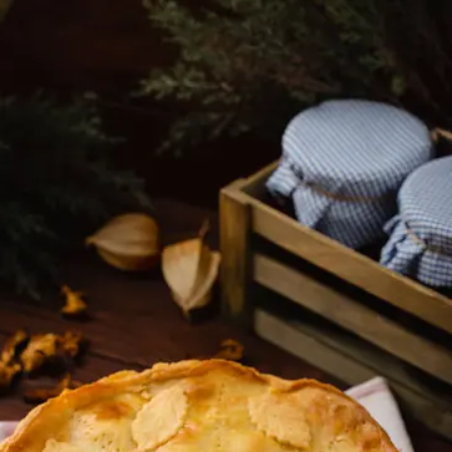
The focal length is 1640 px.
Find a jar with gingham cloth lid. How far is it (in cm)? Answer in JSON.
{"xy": [349, 166], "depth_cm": 107.8}
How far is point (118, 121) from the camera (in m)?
1.323
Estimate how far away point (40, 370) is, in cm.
115.4
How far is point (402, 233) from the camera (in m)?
1.052
